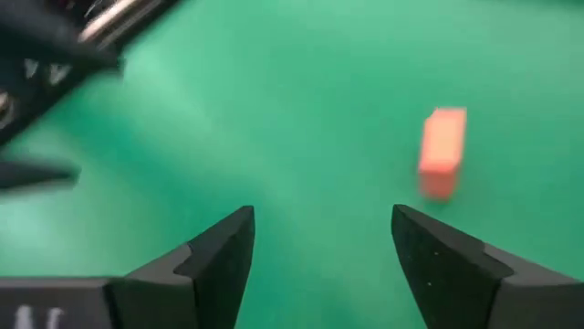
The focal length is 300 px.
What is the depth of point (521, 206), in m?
0.134
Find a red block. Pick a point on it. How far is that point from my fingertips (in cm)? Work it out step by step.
Where the fingertips would meet: at (322, 216), depth ≈ 10.9 cm
Red block: at (441, 145), depth ≈ 13.1 cm
Ahead = object depth - fingertip depth = 13.1 - 10.9 = 2.2 cm
Right of the fingertips ≈ 5.6 cm
Down from the fingertips ≈ -2.8 cm
Straight-line distance = sqrt(ahead^2 + right^2 + down^2) = sqrt(2.2^2 + 5.6^2 + (-2.8)^2) = 6.6 cm
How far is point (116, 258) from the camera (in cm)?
20.4
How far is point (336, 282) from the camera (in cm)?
14.6
